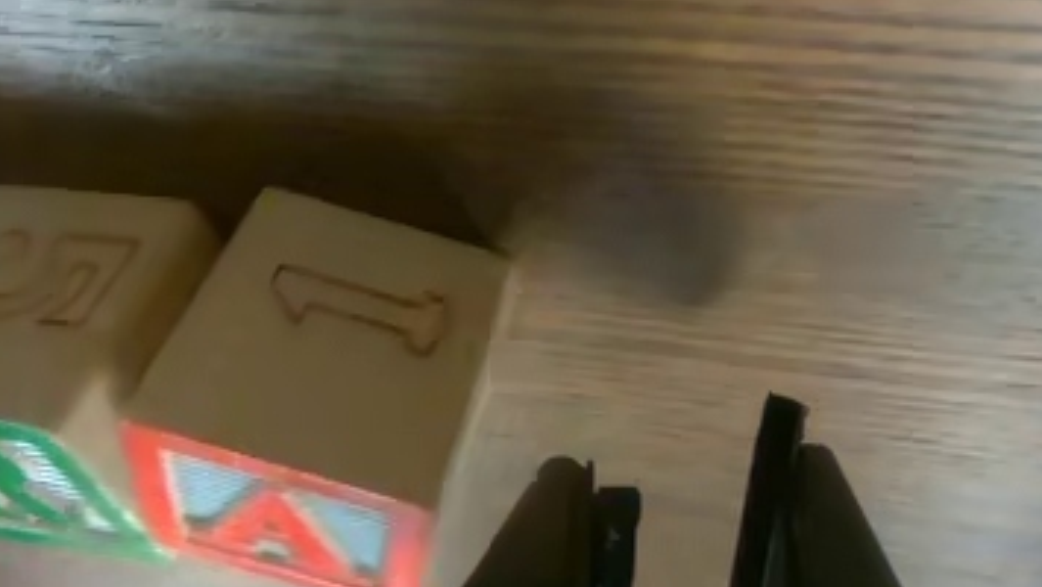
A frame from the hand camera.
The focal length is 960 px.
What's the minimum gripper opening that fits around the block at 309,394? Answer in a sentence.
The real width of the block at 309,394 is roughly 3.0 cm.
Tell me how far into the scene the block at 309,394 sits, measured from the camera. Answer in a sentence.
Along the camera's viewing axis, the block at 309,394 is 9.2 cm out.
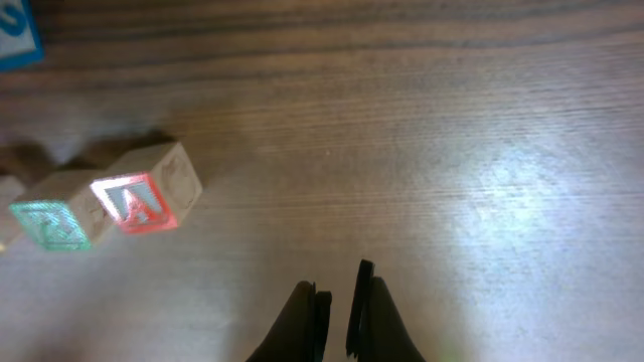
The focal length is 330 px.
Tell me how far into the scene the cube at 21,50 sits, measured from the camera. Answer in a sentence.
Along the camera's viewing axis, the cube at 21,50 is 13.0 cm out.
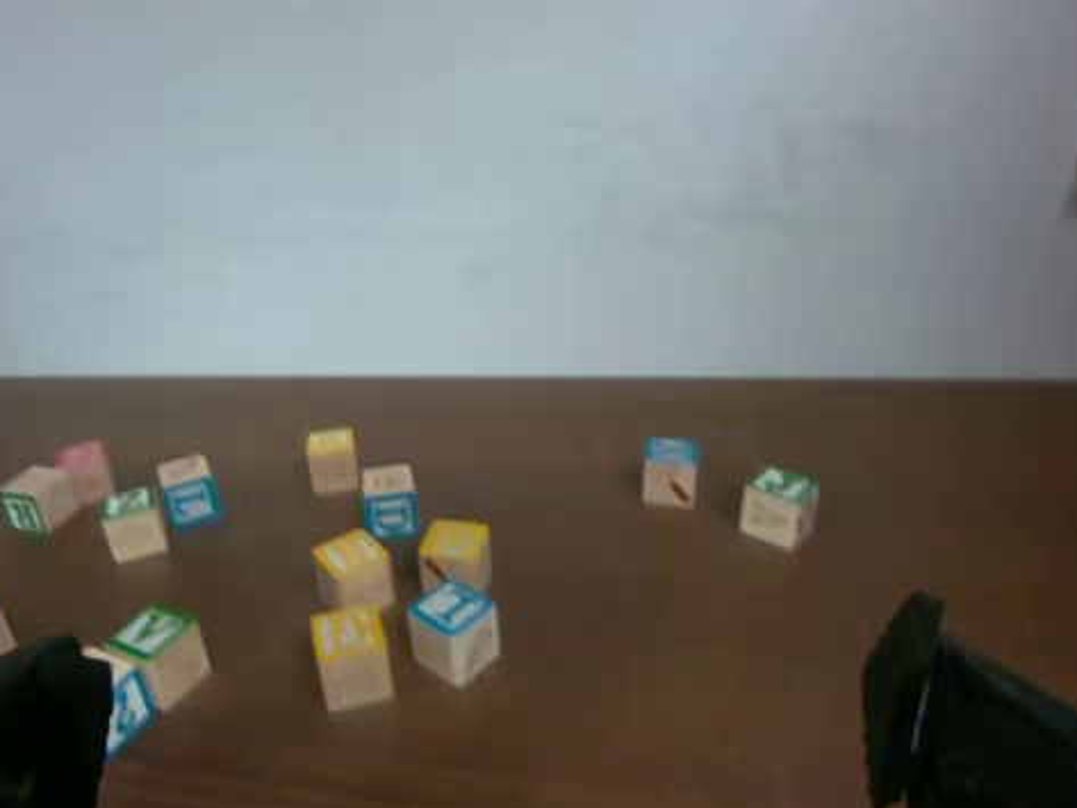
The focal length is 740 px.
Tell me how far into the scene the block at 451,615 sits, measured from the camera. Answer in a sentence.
Along the camera's viewing axis, the block at 451,615 is 33.2 cm out.
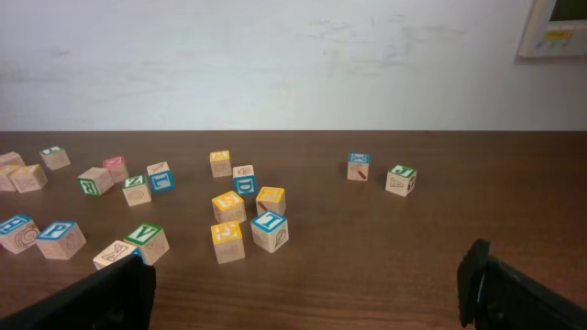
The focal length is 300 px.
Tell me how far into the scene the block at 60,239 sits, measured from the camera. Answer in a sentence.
Along the camera's viewing axis, the block at 60,239 is 32.3 cm out.
